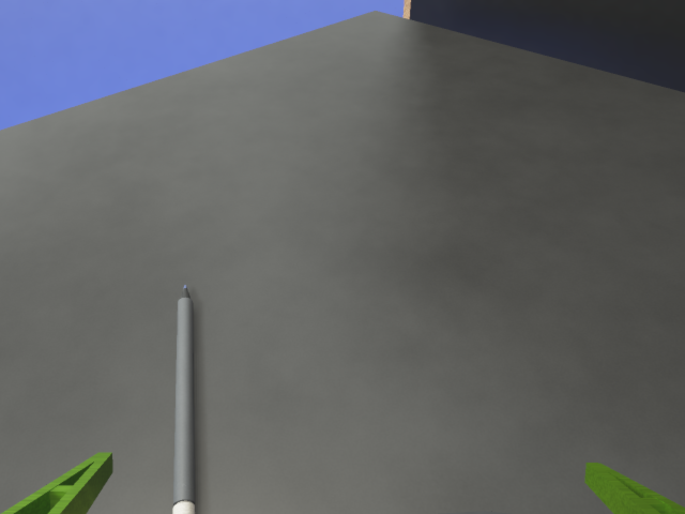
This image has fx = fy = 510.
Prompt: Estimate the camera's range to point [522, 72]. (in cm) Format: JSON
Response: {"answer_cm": 46.2}

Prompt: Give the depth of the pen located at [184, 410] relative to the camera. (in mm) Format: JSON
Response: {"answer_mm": 197}

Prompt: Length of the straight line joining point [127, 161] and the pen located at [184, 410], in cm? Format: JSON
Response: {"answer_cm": 22.8}

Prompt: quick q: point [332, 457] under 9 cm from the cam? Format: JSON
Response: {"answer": false}

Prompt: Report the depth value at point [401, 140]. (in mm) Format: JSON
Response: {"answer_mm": 374}

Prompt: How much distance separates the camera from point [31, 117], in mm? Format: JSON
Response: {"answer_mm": 2047}

